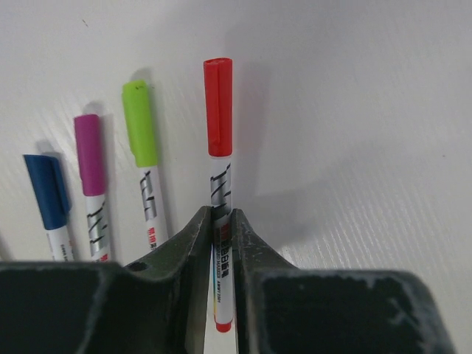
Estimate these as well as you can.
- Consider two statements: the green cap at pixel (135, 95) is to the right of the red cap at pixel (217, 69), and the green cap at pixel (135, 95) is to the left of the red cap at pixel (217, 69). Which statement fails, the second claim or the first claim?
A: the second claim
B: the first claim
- B
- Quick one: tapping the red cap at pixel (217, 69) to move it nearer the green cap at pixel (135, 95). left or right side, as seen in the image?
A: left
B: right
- B
